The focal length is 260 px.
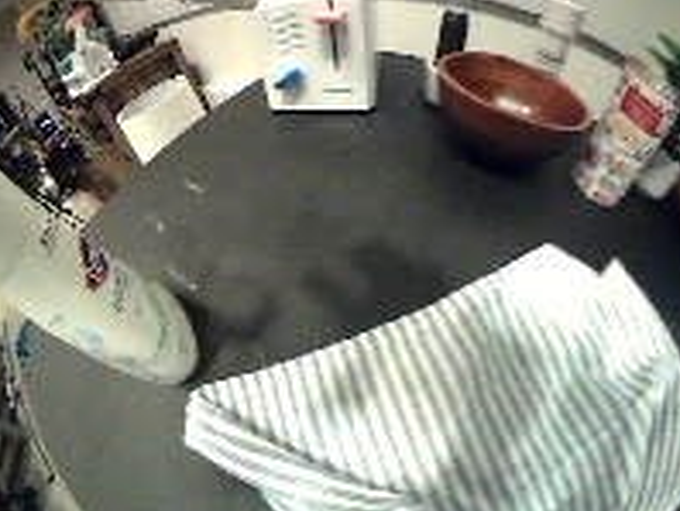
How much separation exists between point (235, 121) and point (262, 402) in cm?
38.8

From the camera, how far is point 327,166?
0.29 metres

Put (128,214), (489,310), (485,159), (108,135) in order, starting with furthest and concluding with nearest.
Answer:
(108,135), (128,214), (485,159), (489,310)

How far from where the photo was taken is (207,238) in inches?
9.86

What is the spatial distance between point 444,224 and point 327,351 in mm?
156

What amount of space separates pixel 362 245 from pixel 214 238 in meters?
0.15

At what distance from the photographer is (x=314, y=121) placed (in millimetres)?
336

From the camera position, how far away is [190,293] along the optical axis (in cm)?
22.1

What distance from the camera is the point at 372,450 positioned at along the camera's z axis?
5.76 inches

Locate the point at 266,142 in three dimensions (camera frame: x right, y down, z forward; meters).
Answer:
(-0.100, -0.153, 0.322)

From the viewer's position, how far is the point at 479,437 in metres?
0.14

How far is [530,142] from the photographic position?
0.626ft

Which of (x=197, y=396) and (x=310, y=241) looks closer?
(x=197, y=396)

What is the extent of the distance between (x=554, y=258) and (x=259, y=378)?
256 millimetres

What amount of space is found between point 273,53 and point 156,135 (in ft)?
2.09

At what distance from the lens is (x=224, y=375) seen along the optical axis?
0.18 metres

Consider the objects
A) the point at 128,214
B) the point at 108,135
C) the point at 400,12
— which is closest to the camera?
the point at 128,214

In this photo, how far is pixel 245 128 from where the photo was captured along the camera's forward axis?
345 millimetres

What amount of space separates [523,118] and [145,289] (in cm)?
32.8

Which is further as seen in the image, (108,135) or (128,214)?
(108,135)

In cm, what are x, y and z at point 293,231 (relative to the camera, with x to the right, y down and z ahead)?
(-4.5, -2.3, 24.6)

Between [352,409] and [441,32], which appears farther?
[441,32]

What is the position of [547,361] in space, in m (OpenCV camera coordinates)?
(0.154, 0.081, 0.152)
